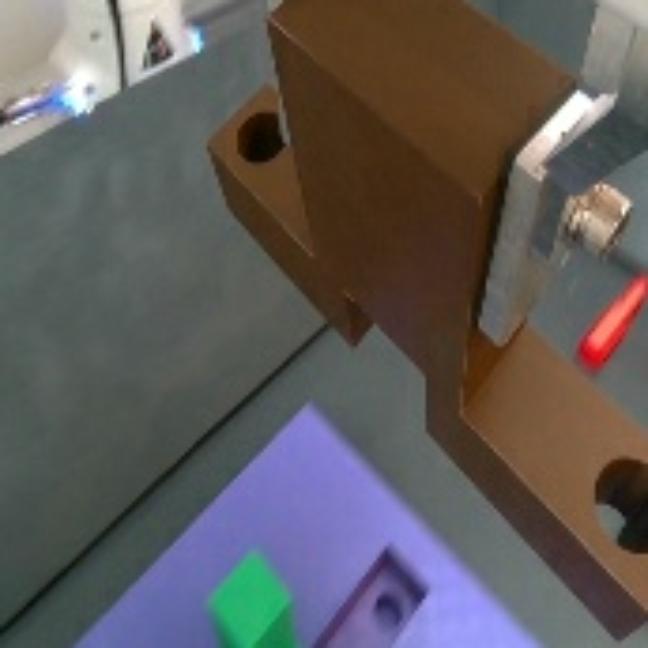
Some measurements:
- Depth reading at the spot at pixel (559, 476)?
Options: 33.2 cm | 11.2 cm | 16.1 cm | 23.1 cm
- 16.1 cm
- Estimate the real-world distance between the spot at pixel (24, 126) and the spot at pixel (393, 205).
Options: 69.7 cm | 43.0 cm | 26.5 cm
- 69.7 cm
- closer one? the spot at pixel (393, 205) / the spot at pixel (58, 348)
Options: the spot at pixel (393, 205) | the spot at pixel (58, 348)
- the spot at pixel (393, 205)
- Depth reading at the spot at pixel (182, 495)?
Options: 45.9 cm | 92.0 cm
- 45.9 cm
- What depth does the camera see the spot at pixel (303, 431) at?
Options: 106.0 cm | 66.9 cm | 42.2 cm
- 42.2 cm
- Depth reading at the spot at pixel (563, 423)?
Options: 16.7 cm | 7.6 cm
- 16.7 cm
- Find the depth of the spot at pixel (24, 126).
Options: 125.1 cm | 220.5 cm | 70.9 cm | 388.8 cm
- 70.9 cm
